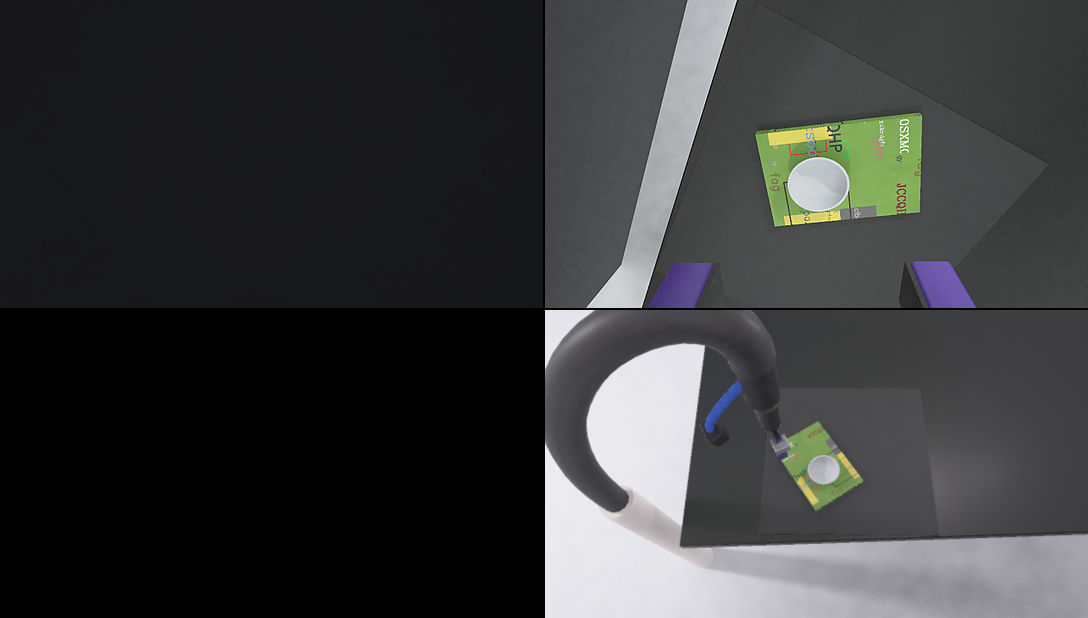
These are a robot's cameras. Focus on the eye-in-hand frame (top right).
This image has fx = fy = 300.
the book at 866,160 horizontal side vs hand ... Right.
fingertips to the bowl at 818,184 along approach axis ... 26.9 centimeters.
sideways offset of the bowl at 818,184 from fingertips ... Right: 0.8 centimeters.
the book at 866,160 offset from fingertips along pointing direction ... 27.2 centimeters.
